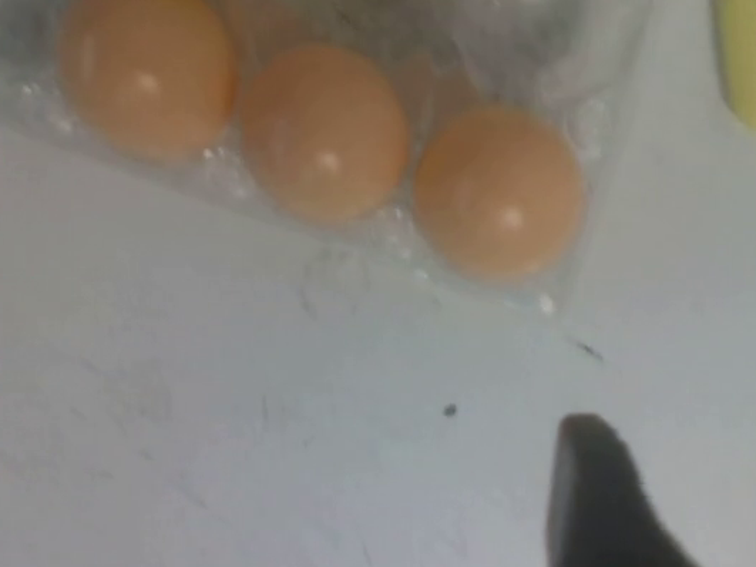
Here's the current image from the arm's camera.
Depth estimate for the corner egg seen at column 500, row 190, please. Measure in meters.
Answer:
Its depth is about 0.209 meters.
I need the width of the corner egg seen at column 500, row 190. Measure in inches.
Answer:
1.8 inches or so.
